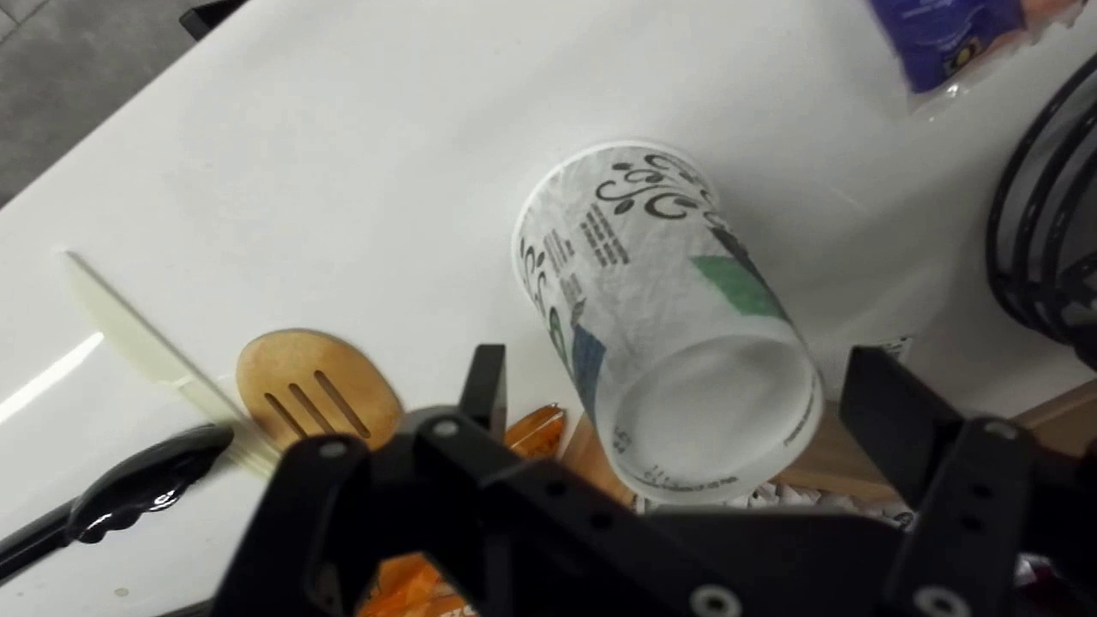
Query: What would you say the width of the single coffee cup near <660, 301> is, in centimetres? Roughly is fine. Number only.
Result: 6
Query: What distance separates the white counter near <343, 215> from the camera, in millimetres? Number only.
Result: 238
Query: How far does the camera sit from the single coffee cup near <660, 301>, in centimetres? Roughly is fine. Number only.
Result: 17
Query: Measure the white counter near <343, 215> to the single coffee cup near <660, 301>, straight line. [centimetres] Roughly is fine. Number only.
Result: 13
